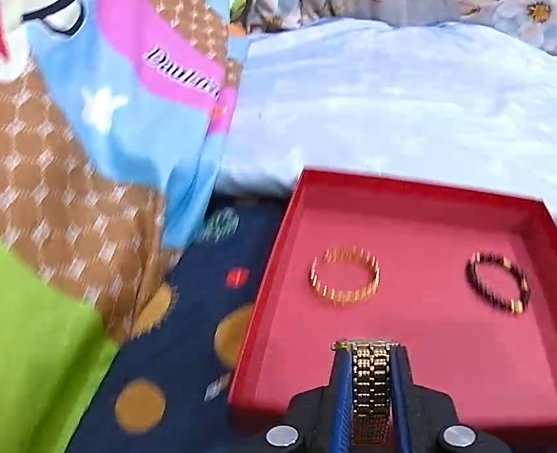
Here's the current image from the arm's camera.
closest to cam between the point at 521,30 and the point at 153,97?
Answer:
The point at 153,97.
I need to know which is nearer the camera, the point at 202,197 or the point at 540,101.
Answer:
The point at 202,197.
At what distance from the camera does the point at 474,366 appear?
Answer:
9.7 in.
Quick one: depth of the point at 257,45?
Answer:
30.7 in.
